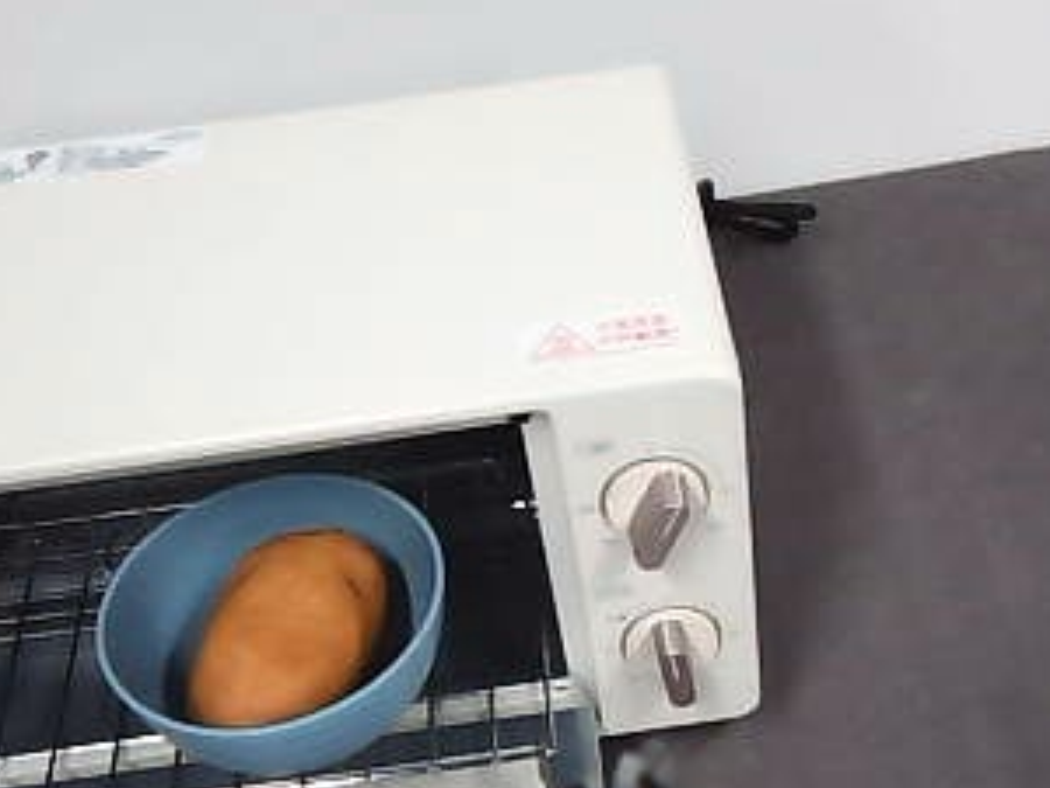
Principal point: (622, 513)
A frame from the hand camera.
Report x, y, z in inches for the potato, relative to the camera, with axes x right, y down, z forward.

(-4.5, 1.8, 21.4)

